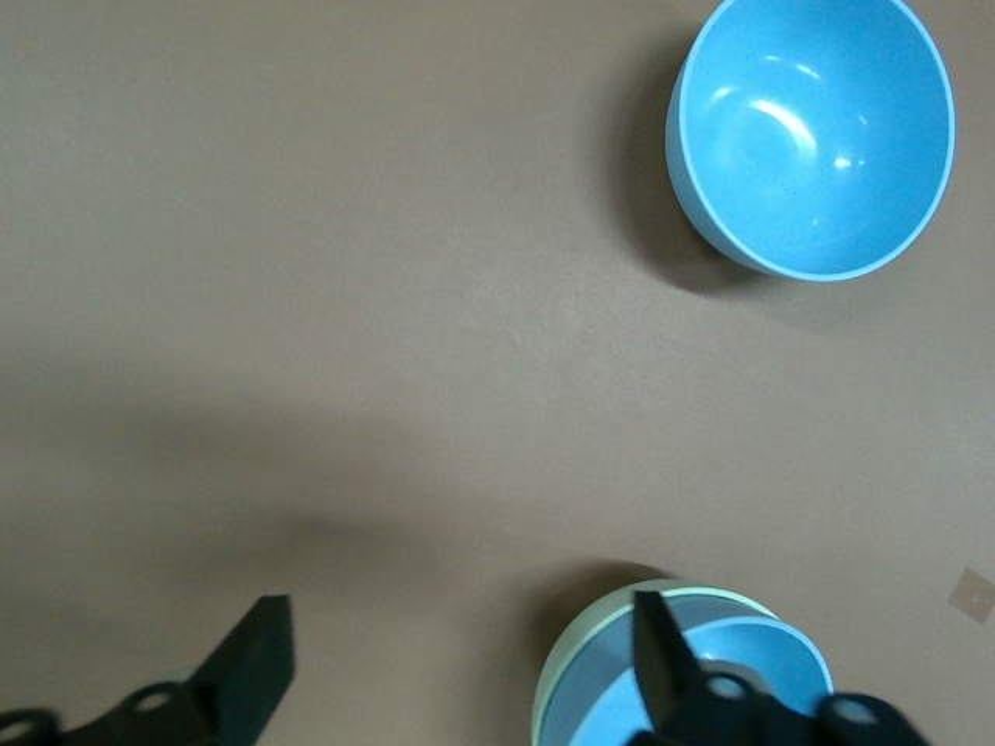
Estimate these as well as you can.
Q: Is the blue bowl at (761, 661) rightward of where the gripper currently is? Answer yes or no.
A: Yes
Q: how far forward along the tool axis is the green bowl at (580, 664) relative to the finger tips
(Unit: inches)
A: 2.9 inches
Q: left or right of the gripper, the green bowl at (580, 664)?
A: Right
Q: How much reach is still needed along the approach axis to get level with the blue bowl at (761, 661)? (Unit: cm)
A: 9.7 centimeters
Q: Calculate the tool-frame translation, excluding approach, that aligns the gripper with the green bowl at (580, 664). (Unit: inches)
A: 1.6 inches right, 2.3 inches down
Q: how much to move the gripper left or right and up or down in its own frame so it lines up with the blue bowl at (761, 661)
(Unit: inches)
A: 5.0 inches right, 2.9 inches down
